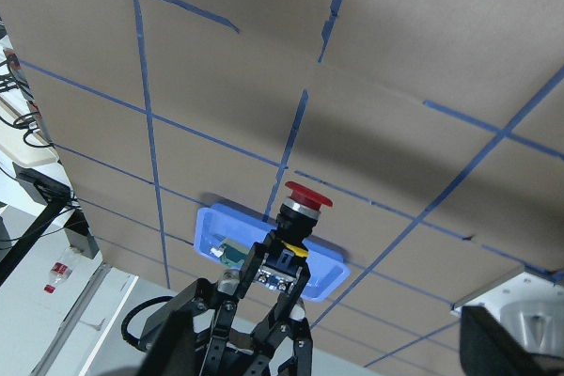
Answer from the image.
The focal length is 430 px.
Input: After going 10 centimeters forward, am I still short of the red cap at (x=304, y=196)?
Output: yes
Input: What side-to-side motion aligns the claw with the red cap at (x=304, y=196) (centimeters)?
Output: left: 0.3 centimeters
